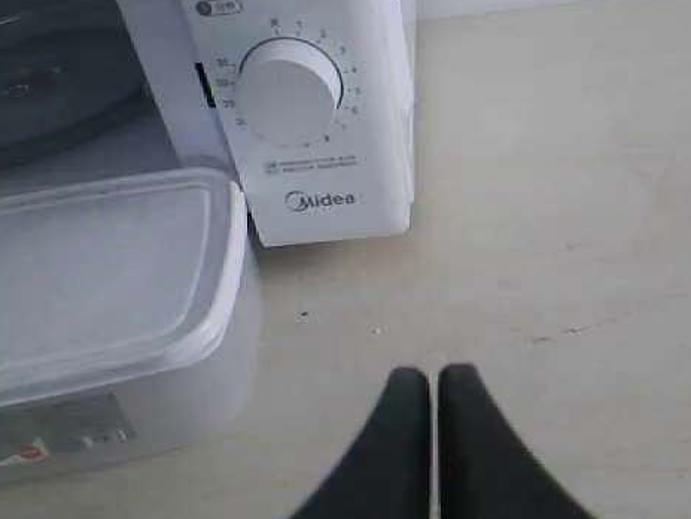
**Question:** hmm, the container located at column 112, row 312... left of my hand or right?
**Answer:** My answer: left.

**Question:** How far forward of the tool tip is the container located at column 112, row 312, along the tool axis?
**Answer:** 17.3 cm in the pointing direction.

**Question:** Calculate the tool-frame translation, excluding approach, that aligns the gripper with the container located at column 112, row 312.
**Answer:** It's 13.1 cm to the left and 7.0 cm down in the gripper's frame.

